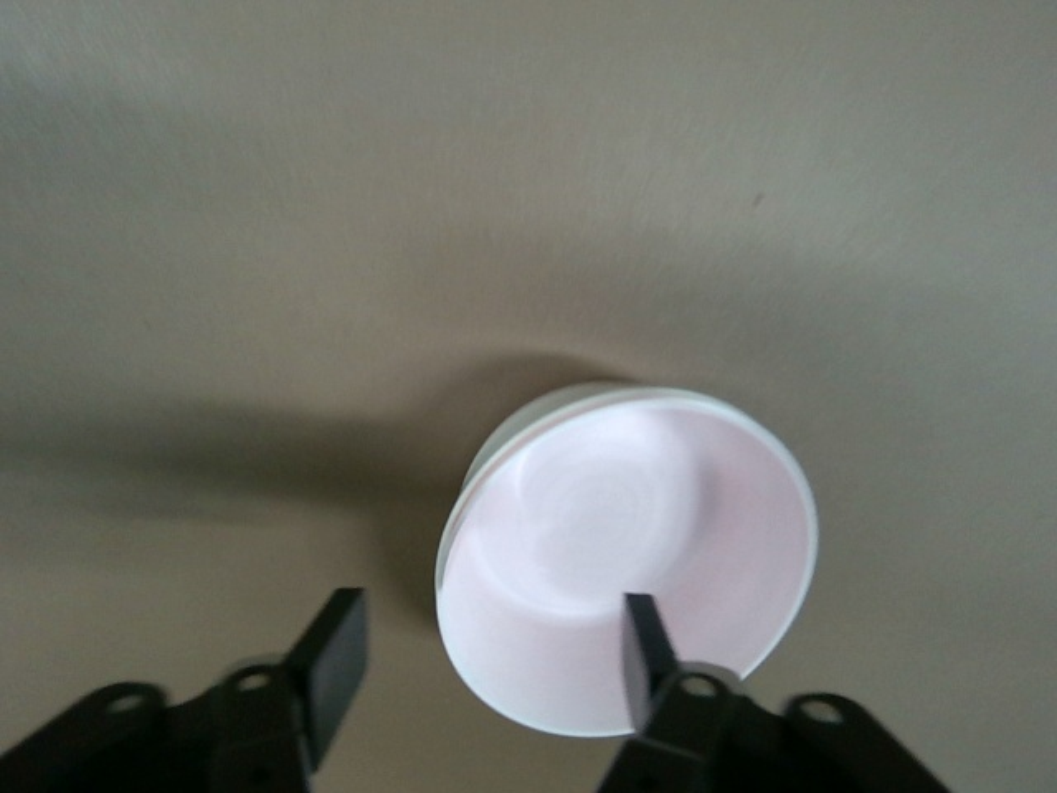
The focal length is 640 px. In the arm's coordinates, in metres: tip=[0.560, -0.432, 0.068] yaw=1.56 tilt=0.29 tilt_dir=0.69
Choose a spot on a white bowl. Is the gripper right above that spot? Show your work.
White bowl: pixel (611, 491)
Spot straight below the gripper: (474, 552)
Error right in the image ≈ 0.050 m
Error up in the image ≈ 0.011 m
Image right, in the arm's axes = (cos(yaw), sin(yaw)) = (cos(1.56), sin(1.56)) = (0.011, 1.000)
Image up, in the arm's axes = (-sin(yaw), cos(yaw)) = (-1.000, 0.011)
Move = error right * image right + error up * image up = 0.050 * (0.011, 1.000) + 0.011 * (-1.000, 0.011) = (-0.010, 0.050) m
Goal = tip + move = (0.560, -0.432) + (-0.010, 0.050) = (0.550, -0.382) m
Distance to move = sqrt((-0.010)^2 + 0.050^2) = 0.051 m
Lined up (within 0.02 m)? 0.051 >= 0.02, so no
